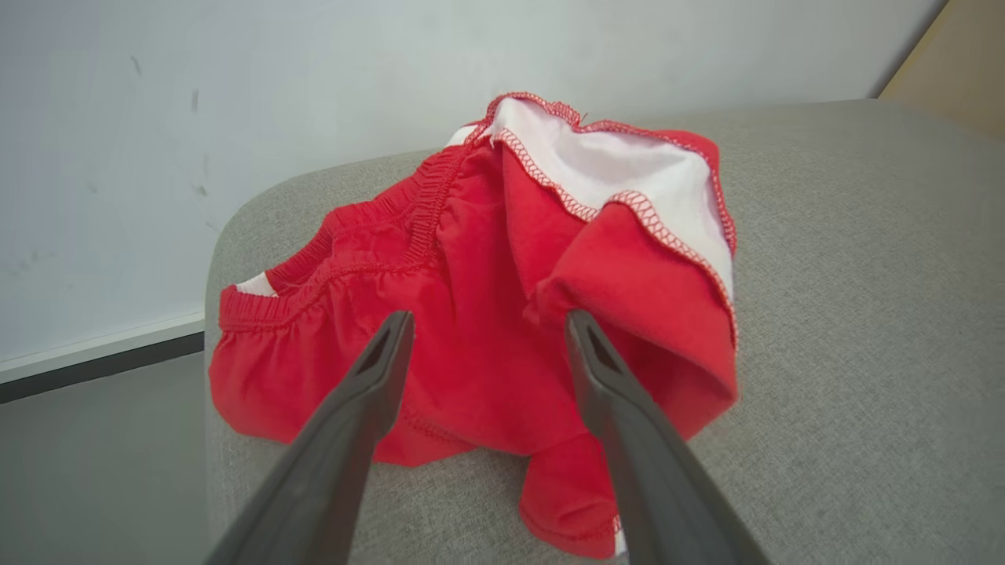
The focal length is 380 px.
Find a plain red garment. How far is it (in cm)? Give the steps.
Position in the image: (487, 235)
Edges: (437, 460), (566, 105)
Size in the image = √((566 − 437)² + (460 − 105)²) = 378 px
Actual size ≈ 15.3 cm
Depth = focal length × actual size / size in the image = 380 × 15.3 / 378 = 15.4 cm
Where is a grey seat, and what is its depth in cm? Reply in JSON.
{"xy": [864, 313], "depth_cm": 18.6}
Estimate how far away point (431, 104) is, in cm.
40.7
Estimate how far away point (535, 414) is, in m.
0.135
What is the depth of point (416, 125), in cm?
41.9
